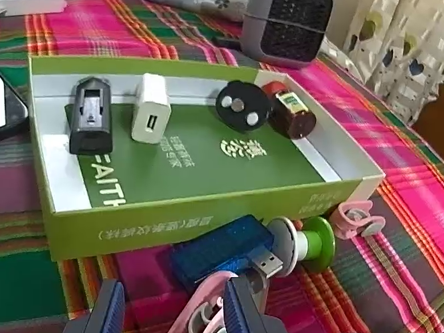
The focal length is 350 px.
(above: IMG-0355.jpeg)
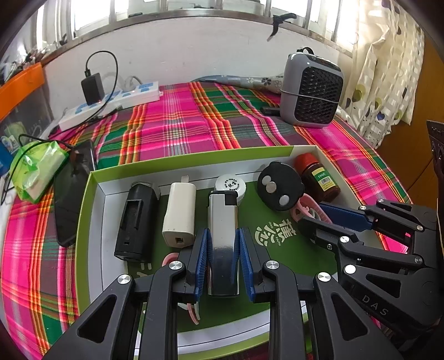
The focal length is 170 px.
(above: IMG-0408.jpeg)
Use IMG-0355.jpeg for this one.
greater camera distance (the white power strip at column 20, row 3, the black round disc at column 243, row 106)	The white power strip
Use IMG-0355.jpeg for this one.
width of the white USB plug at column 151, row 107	2.4 centimetres
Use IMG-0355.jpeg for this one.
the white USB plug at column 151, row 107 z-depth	21.8 centimetres
